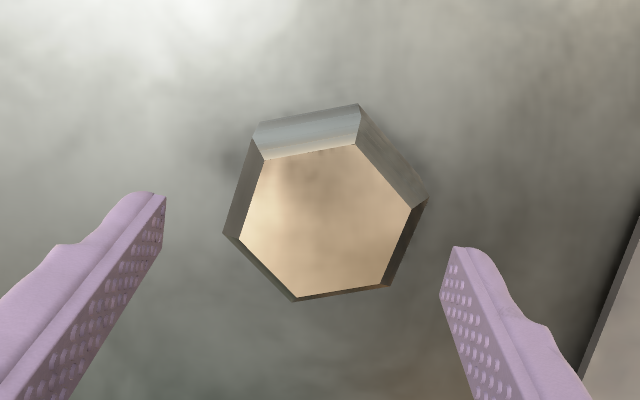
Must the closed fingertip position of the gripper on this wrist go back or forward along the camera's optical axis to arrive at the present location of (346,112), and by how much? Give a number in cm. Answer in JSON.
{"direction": "forward", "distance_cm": 2.5}

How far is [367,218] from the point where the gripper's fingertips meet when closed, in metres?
0.027

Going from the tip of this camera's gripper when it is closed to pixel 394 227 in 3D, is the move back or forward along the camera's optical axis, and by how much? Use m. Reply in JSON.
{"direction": "forward", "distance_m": 0.019}

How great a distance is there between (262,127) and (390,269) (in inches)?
2.51

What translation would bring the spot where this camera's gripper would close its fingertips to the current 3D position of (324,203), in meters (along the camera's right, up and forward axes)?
(0.005, 0.012, 0.017)

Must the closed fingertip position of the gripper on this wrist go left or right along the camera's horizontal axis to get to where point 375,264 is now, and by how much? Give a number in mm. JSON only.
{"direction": "right", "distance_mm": 22}

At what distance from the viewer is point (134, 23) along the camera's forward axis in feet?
0.640

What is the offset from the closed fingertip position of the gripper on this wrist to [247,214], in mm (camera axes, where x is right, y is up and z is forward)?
(-19, 9, 18)

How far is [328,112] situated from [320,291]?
2.37 inches

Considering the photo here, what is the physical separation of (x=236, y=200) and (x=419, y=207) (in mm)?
59

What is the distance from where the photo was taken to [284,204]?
0.606 feet

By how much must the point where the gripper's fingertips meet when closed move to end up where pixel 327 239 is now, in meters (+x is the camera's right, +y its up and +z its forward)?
(0.006, 0.001, 0.021)

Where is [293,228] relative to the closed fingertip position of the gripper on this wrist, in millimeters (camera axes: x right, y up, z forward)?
(-5, 4, 20)

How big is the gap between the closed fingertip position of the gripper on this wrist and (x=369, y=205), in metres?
0.028

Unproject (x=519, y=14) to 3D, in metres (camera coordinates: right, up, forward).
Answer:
(0.066, 0.061, 0.193)

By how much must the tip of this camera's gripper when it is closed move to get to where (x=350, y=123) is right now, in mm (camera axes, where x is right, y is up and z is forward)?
(13, 37, 14)

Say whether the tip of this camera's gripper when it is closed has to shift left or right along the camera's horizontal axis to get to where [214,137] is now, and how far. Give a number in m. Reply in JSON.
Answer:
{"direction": "left", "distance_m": 0.034}

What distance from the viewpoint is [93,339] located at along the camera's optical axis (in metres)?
0.115

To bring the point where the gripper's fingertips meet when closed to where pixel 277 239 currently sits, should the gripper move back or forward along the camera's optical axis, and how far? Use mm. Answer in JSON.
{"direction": "forward", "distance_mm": 21}

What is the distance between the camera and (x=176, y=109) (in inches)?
8.07
